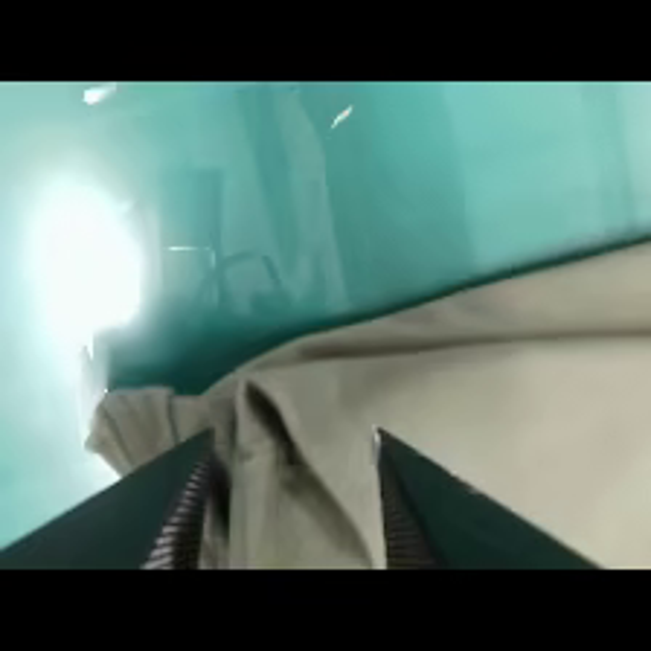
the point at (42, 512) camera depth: 10 inches
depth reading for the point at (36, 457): 10 inches
